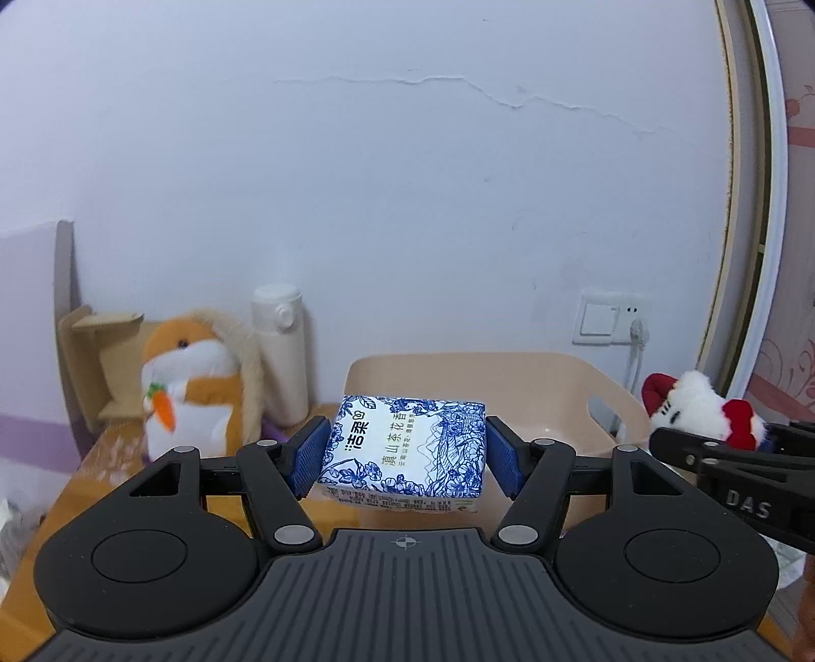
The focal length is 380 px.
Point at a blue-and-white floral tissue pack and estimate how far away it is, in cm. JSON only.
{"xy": [411, 453], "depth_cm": 12.4}
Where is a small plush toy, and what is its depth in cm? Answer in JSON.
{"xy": [202, 378], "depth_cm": 33.9}
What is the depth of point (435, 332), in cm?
53.9
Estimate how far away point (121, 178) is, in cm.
38.0
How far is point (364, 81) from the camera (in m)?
0.40
